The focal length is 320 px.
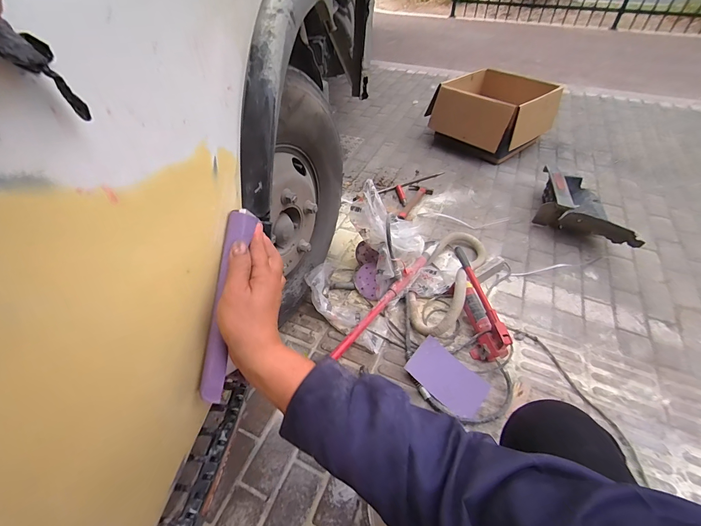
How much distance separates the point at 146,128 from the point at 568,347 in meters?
1.24

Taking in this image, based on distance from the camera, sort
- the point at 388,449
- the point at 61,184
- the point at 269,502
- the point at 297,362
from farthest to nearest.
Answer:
the point at 269,502 > the point at 297,362 > the point at 388,449 > the point at 61,184

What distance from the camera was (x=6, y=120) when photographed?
0.556ft

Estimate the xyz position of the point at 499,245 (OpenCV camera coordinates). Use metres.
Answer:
(0.632, -0.075, 1.380)

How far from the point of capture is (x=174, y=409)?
14.36 inches

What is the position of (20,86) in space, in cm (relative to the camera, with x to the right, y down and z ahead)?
(-17.9, -9.5, 17.6)

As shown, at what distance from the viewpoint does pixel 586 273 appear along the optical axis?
1.25 meters

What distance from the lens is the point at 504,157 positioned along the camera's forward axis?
6.112 feet

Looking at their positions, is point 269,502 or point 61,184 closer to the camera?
point 61,184

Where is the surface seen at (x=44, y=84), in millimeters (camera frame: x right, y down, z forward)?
(-177, -103, 188)

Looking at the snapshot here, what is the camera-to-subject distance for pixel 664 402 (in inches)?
36.21

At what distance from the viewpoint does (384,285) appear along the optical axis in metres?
1.12

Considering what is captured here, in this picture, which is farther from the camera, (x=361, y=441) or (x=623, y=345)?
(x=623, y=345)

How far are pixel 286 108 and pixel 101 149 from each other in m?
0.60

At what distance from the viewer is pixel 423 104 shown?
2.64 metres

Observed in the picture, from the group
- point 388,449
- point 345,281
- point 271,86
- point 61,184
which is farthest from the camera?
point 345,281

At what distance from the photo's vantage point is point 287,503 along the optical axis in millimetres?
779

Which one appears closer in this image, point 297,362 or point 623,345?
point 297,362

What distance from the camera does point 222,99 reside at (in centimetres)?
38.0

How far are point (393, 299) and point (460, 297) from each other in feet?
0.76

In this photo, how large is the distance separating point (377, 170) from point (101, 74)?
1.69 m

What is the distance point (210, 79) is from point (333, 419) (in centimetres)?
38.5

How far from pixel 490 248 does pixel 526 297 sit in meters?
0.27
